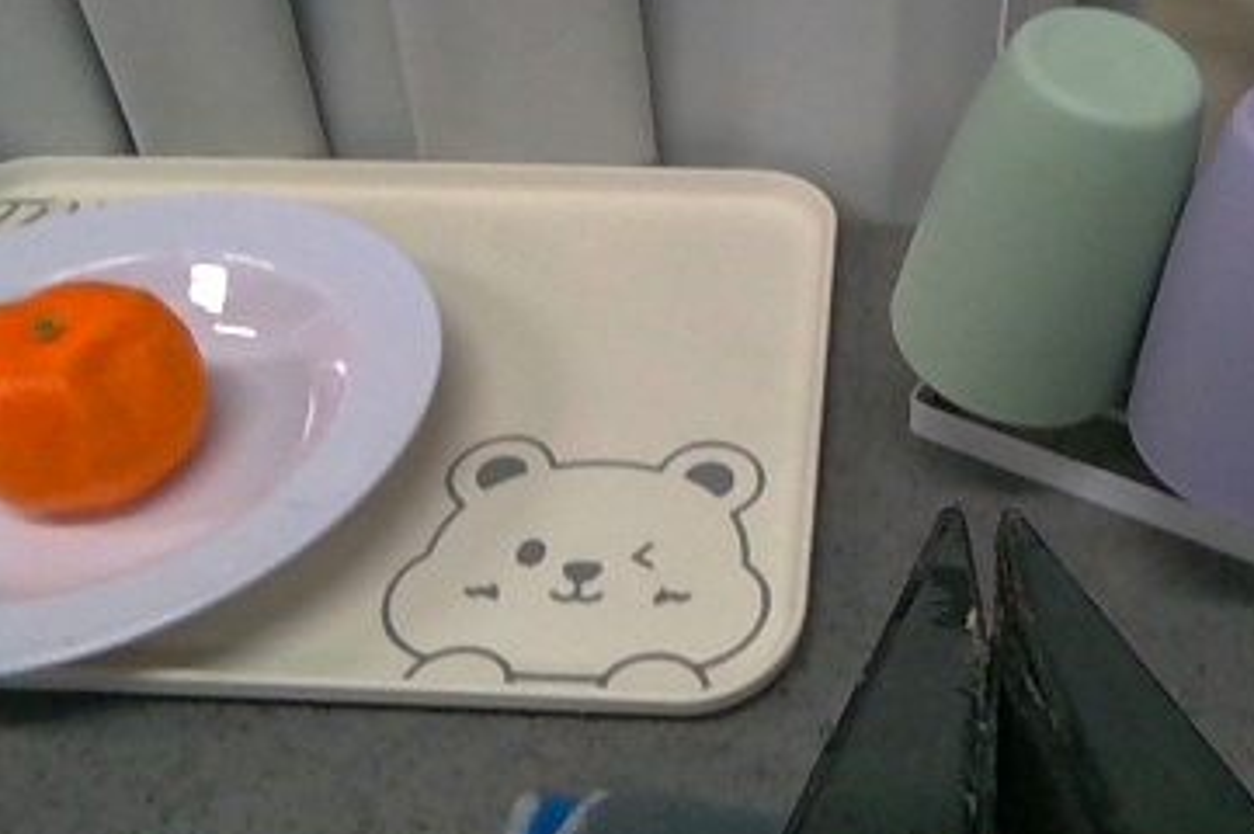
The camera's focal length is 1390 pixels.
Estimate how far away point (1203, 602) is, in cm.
42.1
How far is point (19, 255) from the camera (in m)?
0.531
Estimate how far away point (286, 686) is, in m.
0.377
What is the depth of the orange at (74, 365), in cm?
43.5
